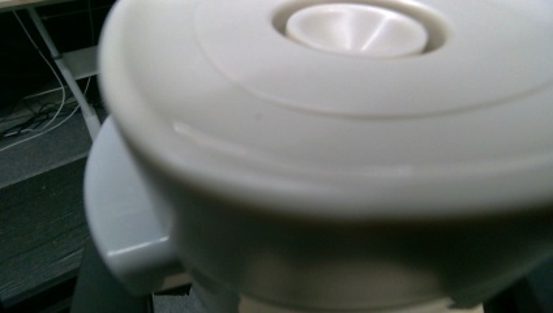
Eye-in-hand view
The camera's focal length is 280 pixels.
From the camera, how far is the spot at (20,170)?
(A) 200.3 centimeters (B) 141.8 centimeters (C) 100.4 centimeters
(B)
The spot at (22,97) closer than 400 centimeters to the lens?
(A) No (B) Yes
(B)
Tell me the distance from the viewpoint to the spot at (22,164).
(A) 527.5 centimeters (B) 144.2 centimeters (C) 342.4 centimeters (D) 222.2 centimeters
(B)
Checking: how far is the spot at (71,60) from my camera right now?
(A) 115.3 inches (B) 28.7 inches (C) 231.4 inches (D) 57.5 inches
(D)
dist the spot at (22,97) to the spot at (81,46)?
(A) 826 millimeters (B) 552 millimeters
(B)
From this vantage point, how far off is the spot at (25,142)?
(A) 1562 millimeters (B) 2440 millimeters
(A)
